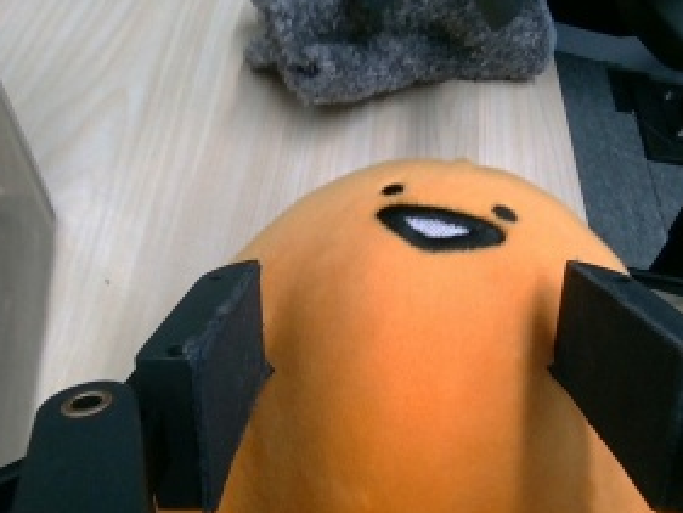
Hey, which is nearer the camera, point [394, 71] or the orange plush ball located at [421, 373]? The orange plush ball located at [421, 373].
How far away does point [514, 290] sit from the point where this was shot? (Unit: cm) 9 centimeters.
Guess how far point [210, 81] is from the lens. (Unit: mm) 285 millimeters.
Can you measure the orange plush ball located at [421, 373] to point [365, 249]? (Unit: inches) 1 inch.
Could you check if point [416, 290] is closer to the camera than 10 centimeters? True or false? True.
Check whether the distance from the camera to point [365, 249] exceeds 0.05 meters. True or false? True.
